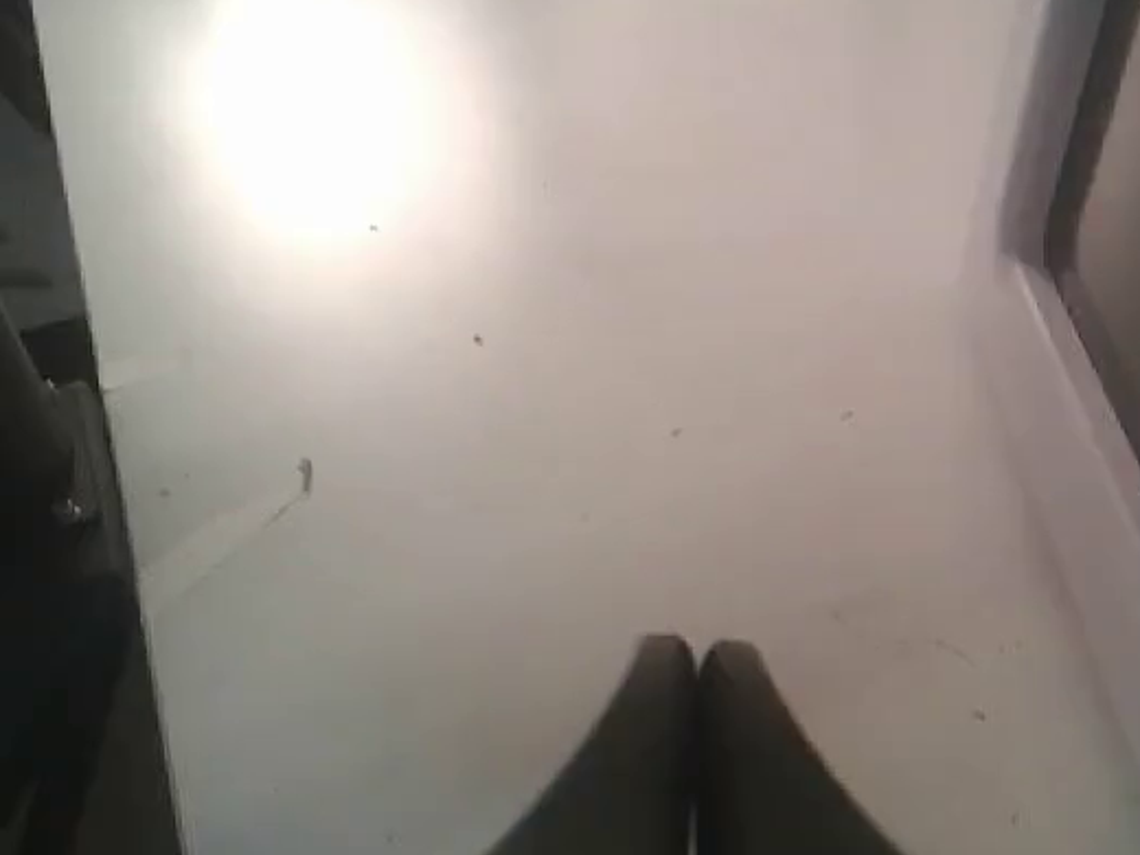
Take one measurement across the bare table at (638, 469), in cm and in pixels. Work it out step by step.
True span ≈ 42.8 cm
Edge pixels: (120, 478), (1131, 462)
Span in the image = √((1131 - 120)² + (478 - 462)²) = 1011 px
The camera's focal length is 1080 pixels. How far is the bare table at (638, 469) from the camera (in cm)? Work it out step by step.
Distance = focal length × true span / span in the image = 1080 × 42.8 / 1011 = 45.7 cm
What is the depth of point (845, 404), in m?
0.487
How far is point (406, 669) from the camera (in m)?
0.388
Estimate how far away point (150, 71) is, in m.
0.736
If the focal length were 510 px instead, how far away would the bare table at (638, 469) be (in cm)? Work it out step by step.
Distance = focal length × true span / span in the image = 510 × 42.8 / 1011 = 21.6 cm
